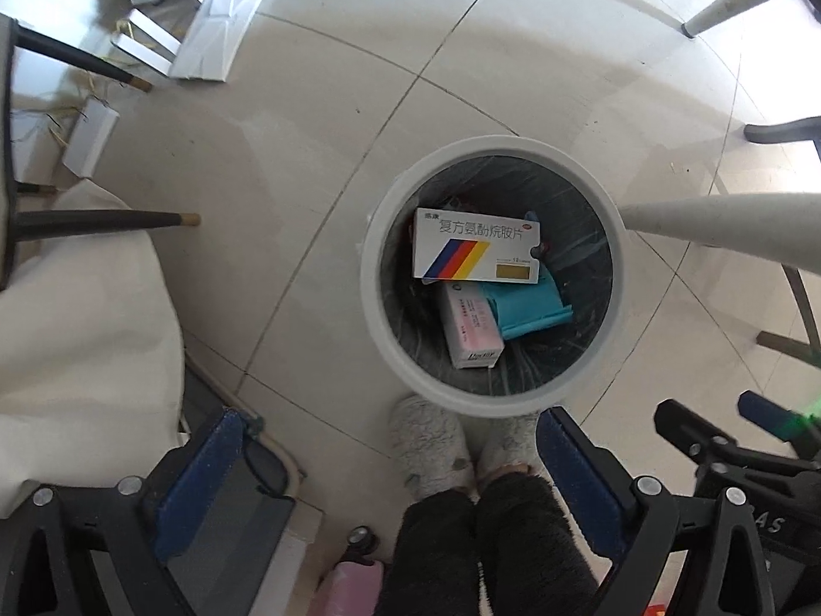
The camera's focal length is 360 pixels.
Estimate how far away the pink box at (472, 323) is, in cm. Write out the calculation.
True span ≈ 5.2 cm
Opposite edges: (444, 330), (494, 319)
Span in pixels = sqrt((494 - 444)^2 + (330 - 319)^2) = 51 px
Depth = focal length * true span / span in pixels = 360 * 5.2 / 51 = 36.7 cm
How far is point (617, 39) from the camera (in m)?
0.455
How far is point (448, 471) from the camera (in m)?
0.515
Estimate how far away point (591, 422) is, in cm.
60.1
